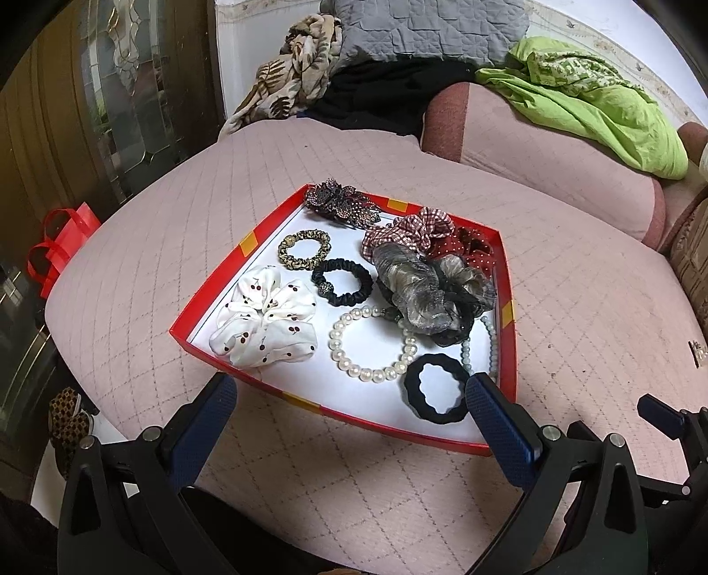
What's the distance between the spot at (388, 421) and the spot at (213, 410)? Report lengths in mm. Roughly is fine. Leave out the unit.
127
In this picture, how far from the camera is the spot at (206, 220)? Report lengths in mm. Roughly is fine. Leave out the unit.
344
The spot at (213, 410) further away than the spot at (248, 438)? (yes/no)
No.
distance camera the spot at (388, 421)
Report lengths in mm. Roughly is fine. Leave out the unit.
175
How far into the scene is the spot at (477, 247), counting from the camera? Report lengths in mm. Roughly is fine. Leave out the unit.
267
